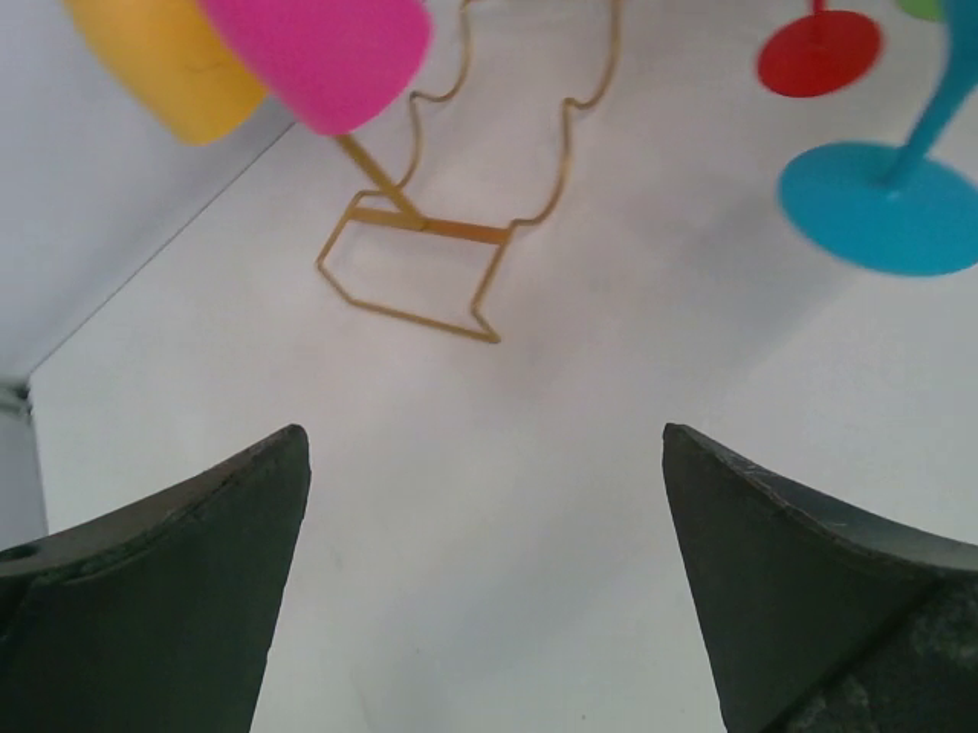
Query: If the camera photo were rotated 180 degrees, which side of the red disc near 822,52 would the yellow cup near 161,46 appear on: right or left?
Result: right
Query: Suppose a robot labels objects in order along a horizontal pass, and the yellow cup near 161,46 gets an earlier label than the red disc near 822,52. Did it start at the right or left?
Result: left
